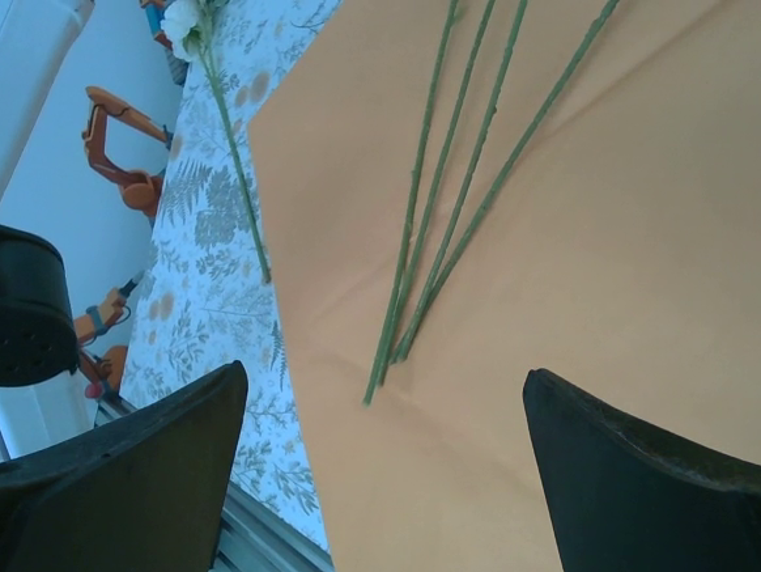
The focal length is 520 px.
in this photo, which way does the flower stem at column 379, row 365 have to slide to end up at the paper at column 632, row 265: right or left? right
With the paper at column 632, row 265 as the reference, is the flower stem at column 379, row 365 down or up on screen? down
